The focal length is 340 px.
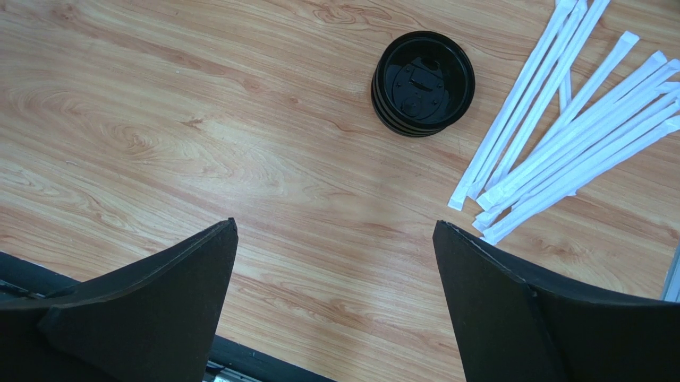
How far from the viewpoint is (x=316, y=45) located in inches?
14.31

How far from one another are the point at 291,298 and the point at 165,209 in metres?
0.165

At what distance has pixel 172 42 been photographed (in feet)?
1.223

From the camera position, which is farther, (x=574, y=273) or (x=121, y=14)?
(x=121, y=14)

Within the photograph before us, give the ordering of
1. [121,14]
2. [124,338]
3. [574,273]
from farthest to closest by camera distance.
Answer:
1. [121,14]
2. [574,273]
3. [124,338]

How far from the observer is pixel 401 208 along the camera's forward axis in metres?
0.353

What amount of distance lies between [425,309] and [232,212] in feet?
0.734

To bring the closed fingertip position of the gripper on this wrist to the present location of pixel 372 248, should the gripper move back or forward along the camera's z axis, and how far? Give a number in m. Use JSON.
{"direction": "forward", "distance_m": 0.204}

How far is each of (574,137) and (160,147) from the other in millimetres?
429

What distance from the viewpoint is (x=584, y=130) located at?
33.9 cm

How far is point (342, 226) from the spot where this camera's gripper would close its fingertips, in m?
0.207

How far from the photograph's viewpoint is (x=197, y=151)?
1.204 feet

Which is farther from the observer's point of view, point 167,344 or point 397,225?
point 397,225

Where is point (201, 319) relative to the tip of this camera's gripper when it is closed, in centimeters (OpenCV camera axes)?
(-4.4, 2.5, -3.8)

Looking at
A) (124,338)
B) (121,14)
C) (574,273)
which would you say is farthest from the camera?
(121,14)

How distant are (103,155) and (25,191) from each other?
0.099 metres

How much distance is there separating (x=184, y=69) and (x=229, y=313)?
0.876 ft

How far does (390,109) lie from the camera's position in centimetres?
30.1

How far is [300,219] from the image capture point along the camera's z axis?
358 millimetres

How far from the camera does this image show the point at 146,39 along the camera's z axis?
1.229ft

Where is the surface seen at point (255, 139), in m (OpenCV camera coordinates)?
(-0.085, -0.054, 0.364)

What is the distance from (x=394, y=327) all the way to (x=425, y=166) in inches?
6.59

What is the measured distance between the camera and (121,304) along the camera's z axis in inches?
2.83

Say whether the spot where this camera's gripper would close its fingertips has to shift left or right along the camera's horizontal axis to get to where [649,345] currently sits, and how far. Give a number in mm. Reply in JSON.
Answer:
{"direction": "right", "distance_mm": 47}

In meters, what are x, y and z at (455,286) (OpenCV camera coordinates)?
(0.043, 0.035, 0.124)

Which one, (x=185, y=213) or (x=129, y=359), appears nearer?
(x=129, y=359)

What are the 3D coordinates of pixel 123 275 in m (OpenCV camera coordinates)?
(-0.055, 0.022, 0.089)
